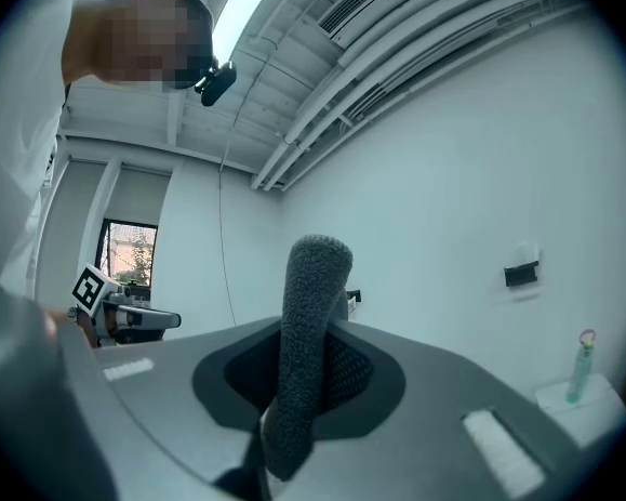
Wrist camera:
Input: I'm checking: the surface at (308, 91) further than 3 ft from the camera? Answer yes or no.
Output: yes
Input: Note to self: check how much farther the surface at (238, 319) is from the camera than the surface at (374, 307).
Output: 1.8 ft
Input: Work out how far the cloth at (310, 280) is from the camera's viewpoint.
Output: 0.3 ft
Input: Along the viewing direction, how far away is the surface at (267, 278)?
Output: 6.9 ft
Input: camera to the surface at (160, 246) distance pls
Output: 4.5 ft
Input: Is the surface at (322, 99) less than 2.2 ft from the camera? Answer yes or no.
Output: no
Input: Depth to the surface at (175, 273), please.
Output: 4.7 ft
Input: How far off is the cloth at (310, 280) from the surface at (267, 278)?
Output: 7.0 ft
